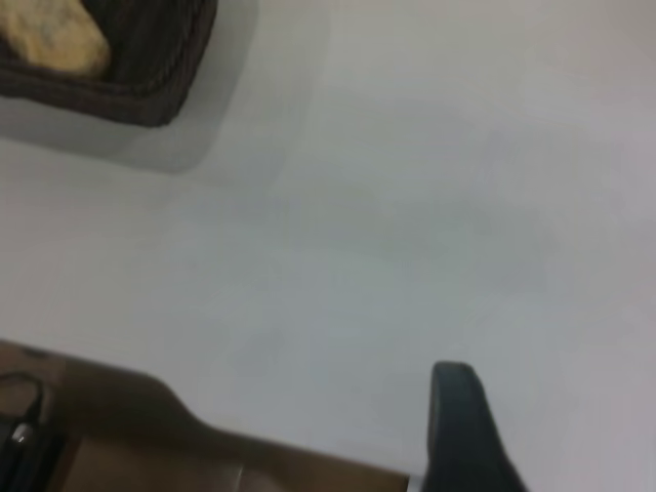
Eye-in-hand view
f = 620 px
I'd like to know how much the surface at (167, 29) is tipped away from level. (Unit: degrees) ~4 deg.
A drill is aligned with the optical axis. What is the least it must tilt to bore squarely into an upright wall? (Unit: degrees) ~68 deg.
